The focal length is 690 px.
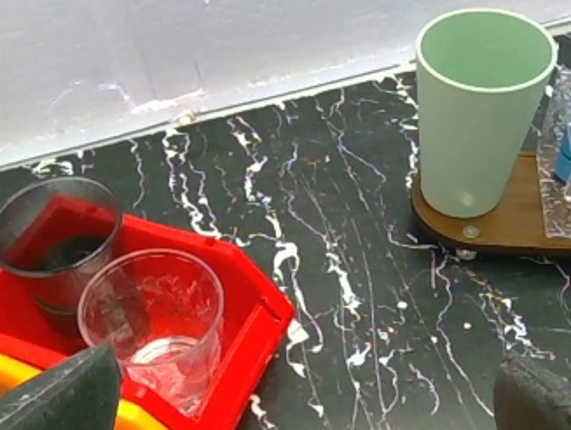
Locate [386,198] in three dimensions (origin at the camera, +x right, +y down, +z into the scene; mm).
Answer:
(84, -13, 567)

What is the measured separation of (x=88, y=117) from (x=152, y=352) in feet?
0.89

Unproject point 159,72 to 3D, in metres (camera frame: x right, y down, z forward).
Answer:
(-0.115, -0.129, 0.648)

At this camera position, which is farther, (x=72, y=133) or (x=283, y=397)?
(x=72, y=133)

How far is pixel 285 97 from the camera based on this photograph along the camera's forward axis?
2.185 feet

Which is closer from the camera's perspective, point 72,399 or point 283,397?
point 72,399

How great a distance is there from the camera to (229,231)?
1.825 ft

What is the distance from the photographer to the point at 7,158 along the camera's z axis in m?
0.64

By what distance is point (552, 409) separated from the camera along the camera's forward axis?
10.8cm

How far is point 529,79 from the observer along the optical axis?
45.5 centimetres

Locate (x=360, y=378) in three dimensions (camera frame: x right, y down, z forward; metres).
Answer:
(0.051, 0.111, 0.456)

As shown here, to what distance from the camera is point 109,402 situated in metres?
0.14

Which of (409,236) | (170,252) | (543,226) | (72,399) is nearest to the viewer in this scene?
(72,399)

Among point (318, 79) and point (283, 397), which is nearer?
point (283, 397)

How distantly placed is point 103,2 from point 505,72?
33.2cm

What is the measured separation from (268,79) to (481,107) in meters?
0.30

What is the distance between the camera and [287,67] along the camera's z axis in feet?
2.23

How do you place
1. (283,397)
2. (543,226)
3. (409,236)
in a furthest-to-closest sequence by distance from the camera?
(409,236) > (543,226) > (283,397)

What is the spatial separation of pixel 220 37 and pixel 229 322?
0.960 feet

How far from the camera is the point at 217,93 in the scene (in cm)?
67.1

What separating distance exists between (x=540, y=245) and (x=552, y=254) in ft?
0.06

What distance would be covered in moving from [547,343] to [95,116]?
1.450ft

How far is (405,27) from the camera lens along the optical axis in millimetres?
692
